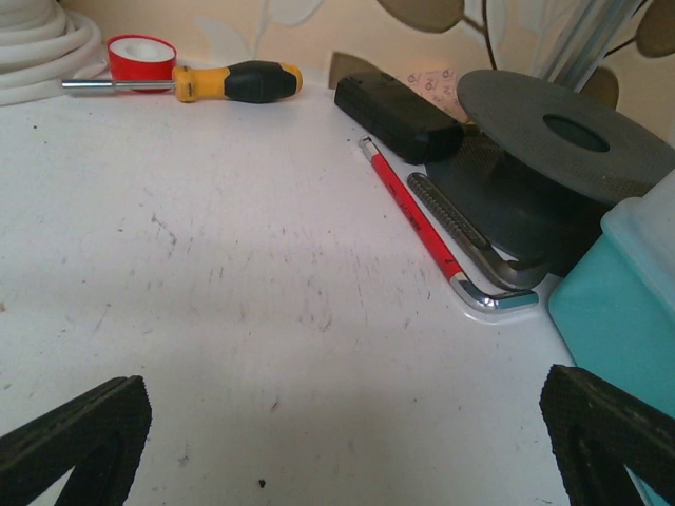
(1) Check the wrist cam and decide if the hand goes up or down to aim at the black disc at (559, 137).
Solution: up
(2) Gripper aimed at the red hex key at (422, 221), within 2 inches? (Y/N)
Solution: N
(3) Tell me the sideways offset of the black disc at (559, 137) relative to the end effector. Give it in inches.
Solution: right: 6.4 inches
(4) Does the teal box at (622, 306) lie closer than 4.8 inches to the tips of the claw? (Y/N)
Solution: N
(5) Would the gripper still be short of the black disc at (559, 137) after advancing 20 inches in the direction it points? (Y/N)
Solution: N
(6) What is the depth gap between the gripper fingertips and the red hex key at (422, 221), along the approach direction only in inches?
Solution: about 7.7 inches
